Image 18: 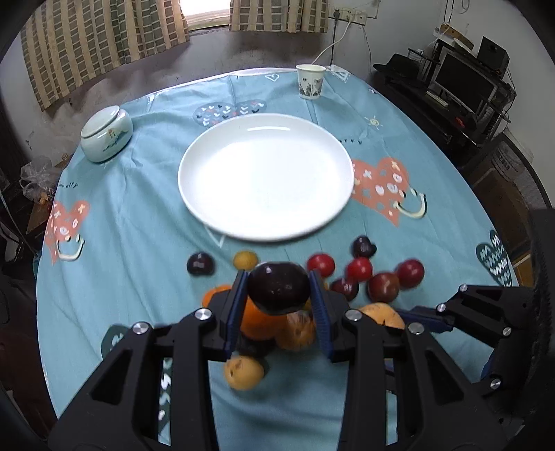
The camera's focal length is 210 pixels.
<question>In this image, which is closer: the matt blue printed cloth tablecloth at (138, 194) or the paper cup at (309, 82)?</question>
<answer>matt blue printed cloth tablecloth</answer>
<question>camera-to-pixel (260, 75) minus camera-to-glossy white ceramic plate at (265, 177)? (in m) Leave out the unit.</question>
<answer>0.208</answer>
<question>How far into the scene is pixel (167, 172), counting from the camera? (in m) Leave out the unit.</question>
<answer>0.319</answer>
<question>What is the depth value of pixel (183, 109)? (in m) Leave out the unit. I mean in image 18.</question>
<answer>0.419</answer>
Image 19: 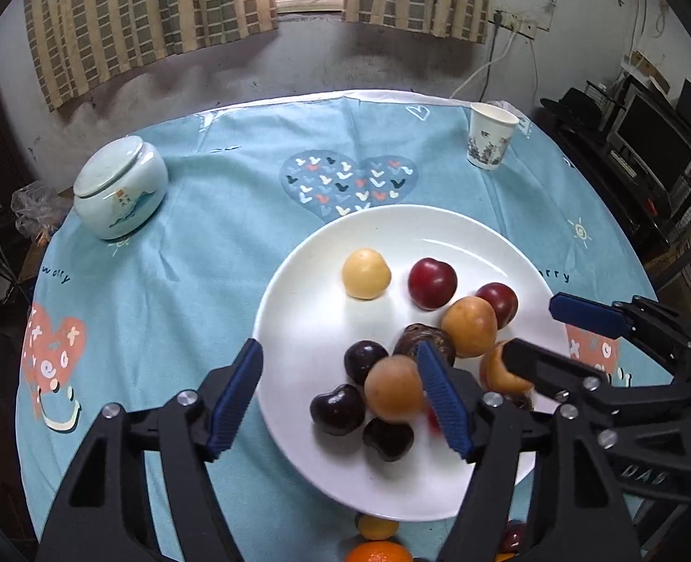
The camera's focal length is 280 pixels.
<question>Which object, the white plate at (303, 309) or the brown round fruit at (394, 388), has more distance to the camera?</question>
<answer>white plate</answer>
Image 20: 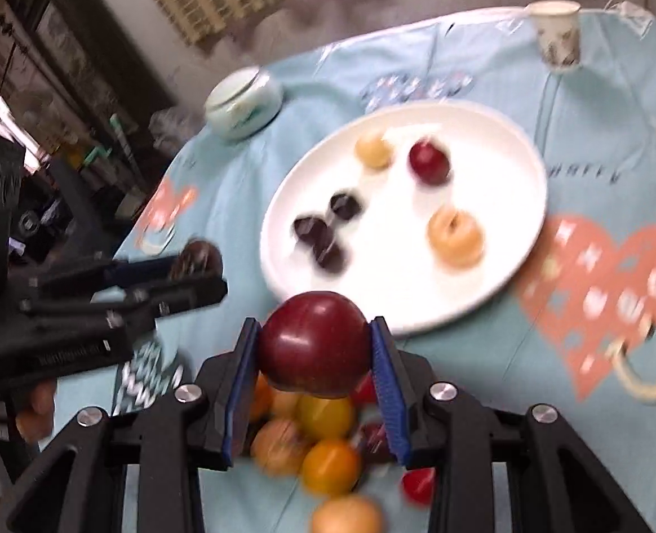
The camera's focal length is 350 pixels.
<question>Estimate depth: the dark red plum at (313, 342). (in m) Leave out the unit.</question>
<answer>0.104</answer>
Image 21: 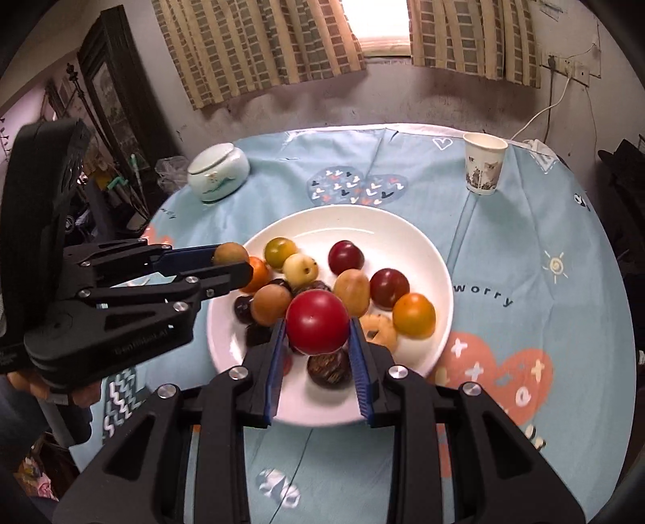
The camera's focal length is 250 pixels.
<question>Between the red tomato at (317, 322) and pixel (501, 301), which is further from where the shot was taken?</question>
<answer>pixel (501, 301)</answer>
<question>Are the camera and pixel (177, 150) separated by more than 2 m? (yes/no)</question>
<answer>no</answer>
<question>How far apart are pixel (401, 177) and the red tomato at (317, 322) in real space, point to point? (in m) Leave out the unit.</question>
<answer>0.336</answer>
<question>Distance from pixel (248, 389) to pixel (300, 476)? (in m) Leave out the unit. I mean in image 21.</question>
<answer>0.173</answer>
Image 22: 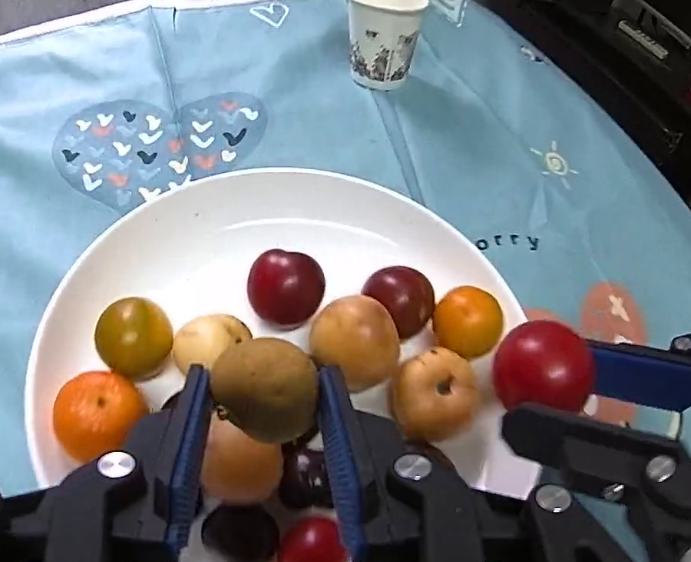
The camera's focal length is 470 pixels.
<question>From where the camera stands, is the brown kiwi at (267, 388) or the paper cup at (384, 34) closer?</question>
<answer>brown kiwi</answer>
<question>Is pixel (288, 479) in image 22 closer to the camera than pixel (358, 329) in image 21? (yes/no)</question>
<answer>no</answer>
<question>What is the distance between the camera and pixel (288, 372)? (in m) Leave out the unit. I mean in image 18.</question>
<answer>0.182</answer>
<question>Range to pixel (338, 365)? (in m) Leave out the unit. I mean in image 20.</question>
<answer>0.105</answer>
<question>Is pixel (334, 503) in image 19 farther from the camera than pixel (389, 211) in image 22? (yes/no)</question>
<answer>no</answer>
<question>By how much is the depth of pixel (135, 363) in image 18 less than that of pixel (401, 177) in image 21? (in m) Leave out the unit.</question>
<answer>0.323</answer>
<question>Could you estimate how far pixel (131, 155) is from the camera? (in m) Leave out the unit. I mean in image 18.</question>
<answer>0.342</answer>
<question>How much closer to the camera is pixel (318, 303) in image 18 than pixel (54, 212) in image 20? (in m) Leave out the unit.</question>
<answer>2.723</answer>
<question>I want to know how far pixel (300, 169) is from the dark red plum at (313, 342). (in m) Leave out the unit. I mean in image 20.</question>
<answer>0.286</answer>
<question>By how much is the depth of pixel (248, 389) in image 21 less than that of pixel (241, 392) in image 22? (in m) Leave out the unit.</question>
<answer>0.036</answer>
